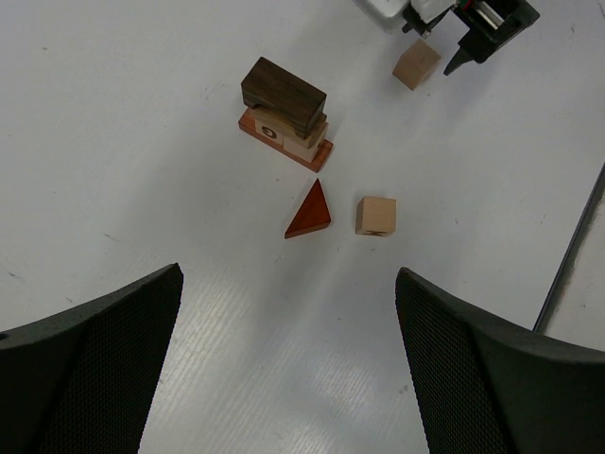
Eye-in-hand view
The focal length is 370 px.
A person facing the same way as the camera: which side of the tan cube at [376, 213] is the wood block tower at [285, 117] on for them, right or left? Left.
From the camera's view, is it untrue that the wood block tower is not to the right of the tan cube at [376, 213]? No.
